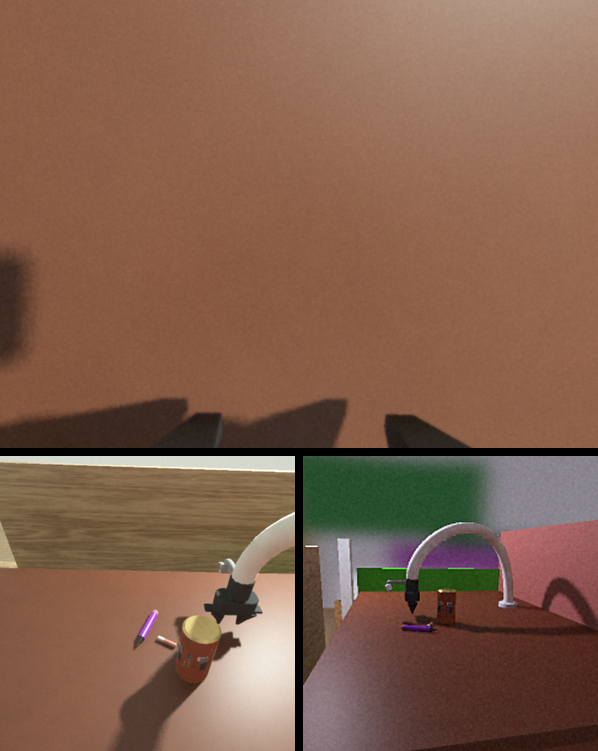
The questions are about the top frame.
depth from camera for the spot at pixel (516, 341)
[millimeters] 127 mm.
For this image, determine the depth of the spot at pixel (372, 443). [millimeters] 135 mm.
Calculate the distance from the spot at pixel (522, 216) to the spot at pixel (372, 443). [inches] 2.9 in.
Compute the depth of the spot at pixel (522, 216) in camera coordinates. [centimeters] 11.6 cm.
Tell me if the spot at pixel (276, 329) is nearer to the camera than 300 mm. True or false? True.
